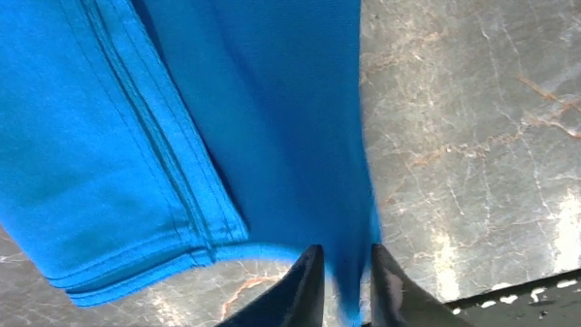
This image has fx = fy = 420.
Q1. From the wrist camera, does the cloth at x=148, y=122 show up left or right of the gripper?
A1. Easy: left.

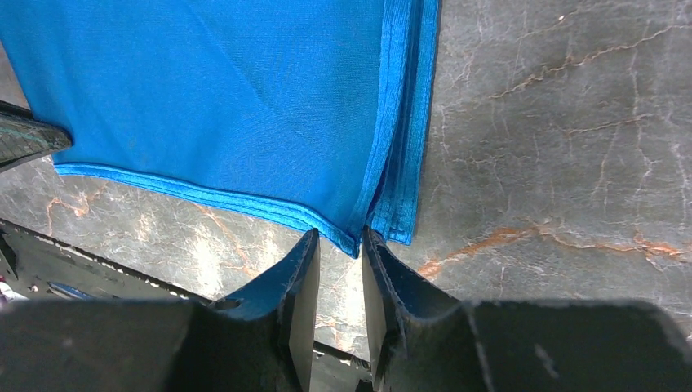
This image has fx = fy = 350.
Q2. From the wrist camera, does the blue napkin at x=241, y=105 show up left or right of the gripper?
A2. Easy: left.

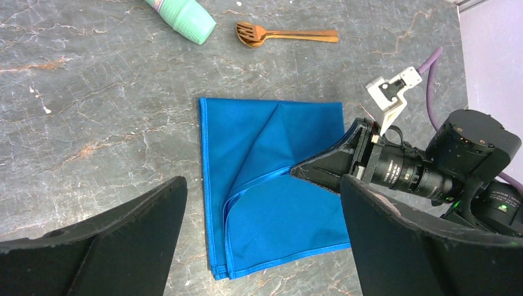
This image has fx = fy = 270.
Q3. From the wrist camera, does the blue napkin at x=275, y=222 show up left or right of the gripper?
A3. Easy: right.

